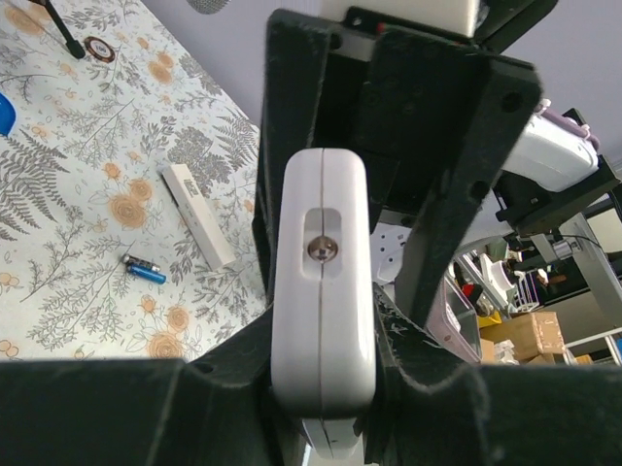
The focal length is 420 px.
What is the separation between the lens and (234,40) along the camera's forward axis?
2.506 feet

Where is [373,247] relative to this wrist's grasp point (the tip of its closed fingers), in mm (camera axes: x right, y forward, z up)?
(74, 396, 2)

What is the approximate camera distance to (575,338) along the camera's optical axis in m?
3.935

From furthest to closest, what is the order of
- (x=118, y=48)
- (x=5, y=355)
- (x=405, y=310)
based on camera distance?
1. (x=118, y=48)
2. (x=5, y=355)
3. (x=405, y=310)

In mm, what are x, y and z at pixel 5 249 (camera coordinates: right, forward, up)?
(-278, 401, -16)

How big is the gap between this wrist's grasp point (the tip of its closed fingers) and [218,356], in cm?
7.2

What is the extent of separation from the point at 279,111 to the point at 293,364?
10.0 centimetres

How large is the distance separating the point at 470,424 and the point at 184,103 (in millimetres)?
734

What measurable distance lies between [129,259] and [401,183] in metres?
0.389

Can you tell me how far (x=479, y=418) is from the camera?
0.030 metres

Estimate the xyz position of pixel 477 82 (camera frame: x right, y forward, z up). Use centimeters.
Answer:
(6.0, 14.6, 5.4)

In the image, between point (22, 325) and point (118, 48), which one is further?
point (118, 48)

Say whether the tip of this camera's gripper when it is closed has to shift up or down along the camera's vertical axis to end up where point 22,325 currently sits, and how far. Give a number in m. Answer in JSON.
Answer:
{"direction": "down", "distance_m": 0.061}

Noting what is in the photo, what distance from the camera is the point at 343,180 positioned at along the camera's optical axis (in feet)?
0.268

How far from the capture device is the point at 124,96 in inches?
23.67

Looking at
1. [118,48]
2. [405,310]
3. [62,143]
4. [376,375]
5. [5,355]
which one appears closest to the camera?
[376,375]

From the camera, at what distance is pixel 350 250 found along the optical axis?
0.074 metres

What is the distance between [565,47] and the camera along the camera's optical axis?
652 mm

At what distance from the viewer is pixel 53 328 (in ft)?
1.309

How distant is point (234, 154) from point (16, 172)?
0.343 m

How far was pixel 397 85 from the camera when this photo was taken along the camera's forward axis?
0.507 feet

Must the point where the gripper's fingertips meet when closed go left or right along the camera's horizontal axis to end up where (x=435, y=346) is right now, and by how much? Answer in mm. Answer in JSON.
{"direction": "right", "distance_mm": 17}

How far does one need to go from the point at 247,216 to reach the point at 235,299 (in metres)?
0.152

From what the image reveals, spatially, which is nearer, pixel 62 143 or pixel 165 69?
pixel 62 143

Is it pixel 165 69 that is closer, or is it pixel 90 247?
pixel 90 247

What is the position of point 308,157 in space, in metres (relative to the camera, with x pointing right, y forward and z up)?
(0.000, 0.086, 0.015)
